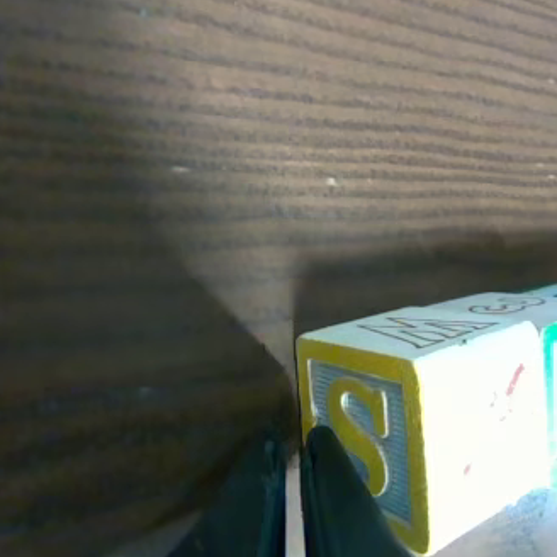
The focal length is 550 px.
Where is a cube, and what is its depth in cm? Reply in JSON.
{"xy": [421, 388], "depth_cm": 7.7}
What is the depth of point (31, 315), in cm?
7.6
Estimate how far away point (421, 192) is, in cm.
12.2
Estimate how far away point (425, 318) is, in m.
0.106
